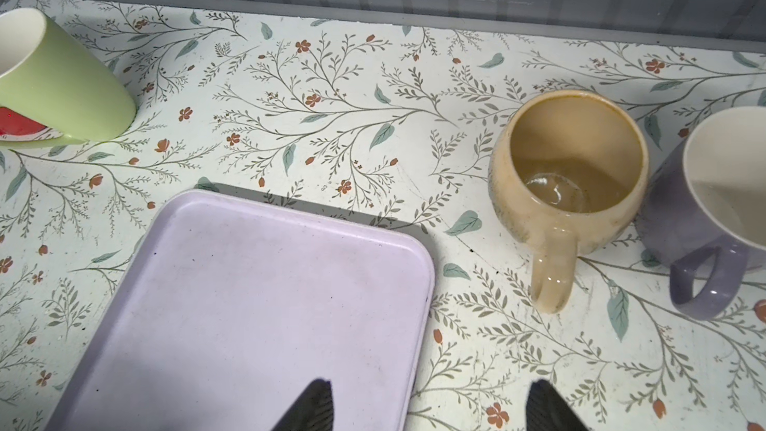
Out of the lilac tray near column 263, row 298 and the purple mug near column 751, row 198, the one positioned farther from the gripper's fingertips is the purple mug.
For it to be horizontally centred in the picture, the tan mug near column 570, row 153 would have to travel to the left.
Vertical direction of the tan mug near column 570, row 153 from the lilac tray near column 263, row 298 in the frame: up
